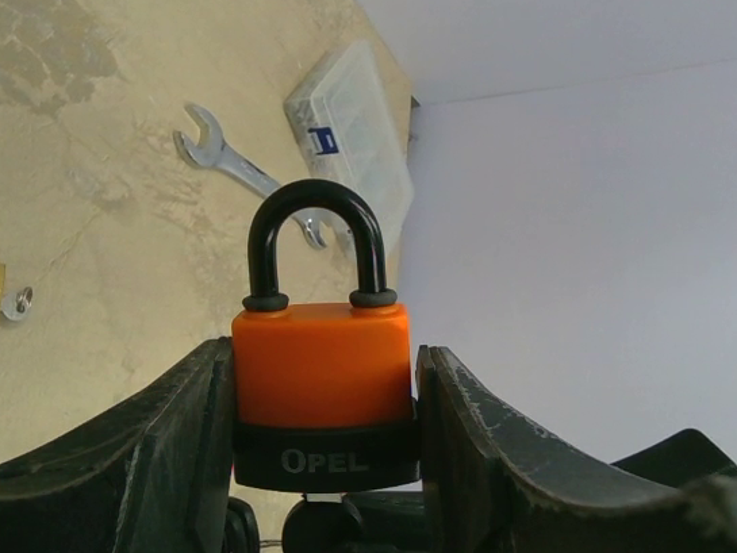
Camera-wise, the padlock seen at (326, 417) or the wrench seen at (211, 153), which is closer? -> padlock
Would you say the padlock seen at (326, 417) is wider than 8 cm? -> no
